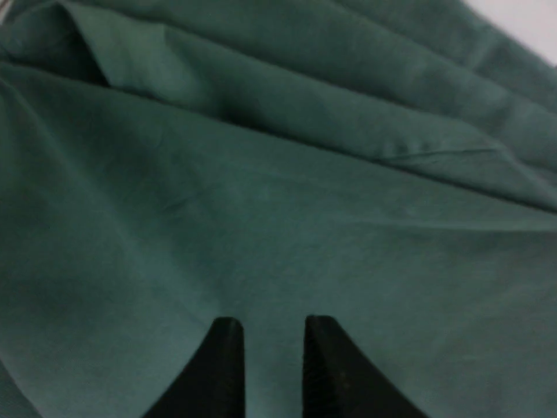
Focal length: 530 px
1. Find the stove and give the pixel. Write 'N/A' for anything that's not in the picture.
N/A
2. Estimate how far from the lens the green cloth near (279,204) is. Say it as you would aloud. Write 'N/A' for anything that's not in the picture.
Nineteen centimetres
